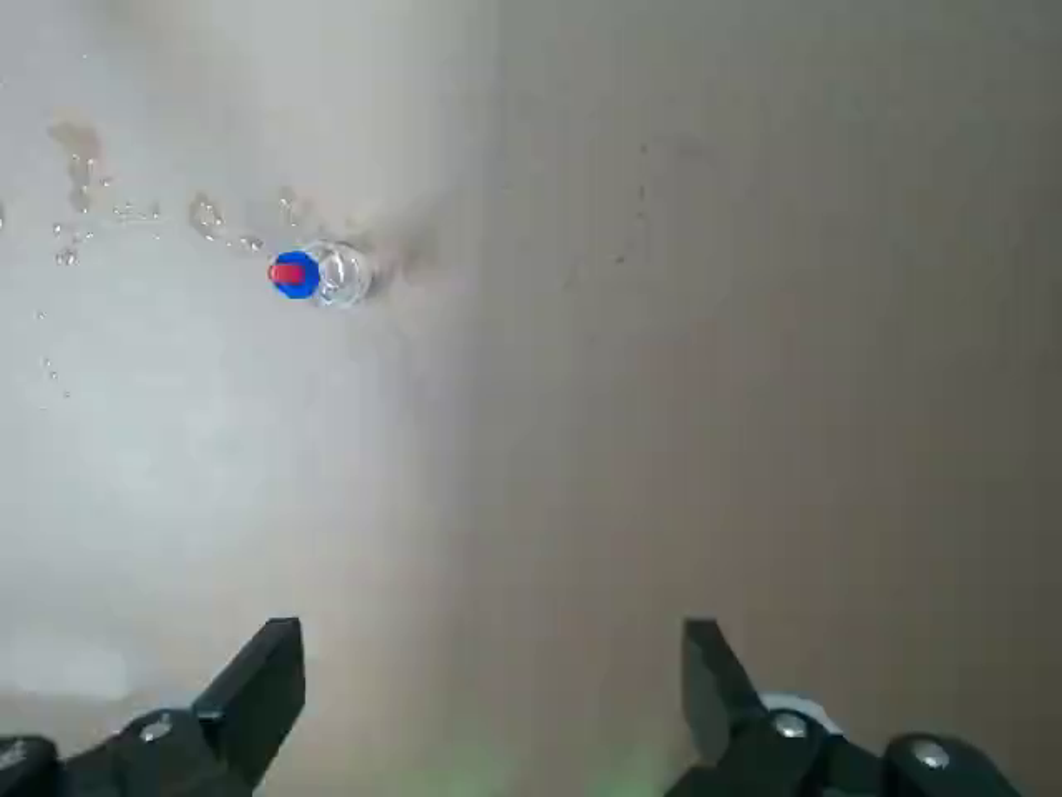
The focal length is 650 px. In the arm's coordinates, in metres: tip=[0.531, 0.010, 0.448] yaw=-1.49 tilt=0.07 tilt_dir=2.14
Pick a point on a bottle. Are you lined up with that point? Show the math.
Bottle: at (326, 273)
Spot straight below the gripper: (556, 387)
Gap right in the image ≈ -0.184 m
Gap up in the image ≈ 0.104 m
Image right, in the arm's axes = (cos(yaw), sin(yaw)) = (cos(-1.49), sin(-1.49)) = (0.081, -0.997)
Image up, in the arm's axes = (-sin(yaw), cos(yaw)) = (0.997, 0.081)
Move = gap right · image right + gap up · image up = -0.184 · (0.081, -0.997) + 0.104 · (0.997, 0.081) = (0.089, 0.192) m
Goal = tip + move = (0.531, 0.010) + (0.089, 0.192) = (0.620, 0.202) m
Length of the move = √(0.089² + 0.192²) = 0.212 m
Lined up (within 0.02 m)? 0.212 ≥ 0.02, so no
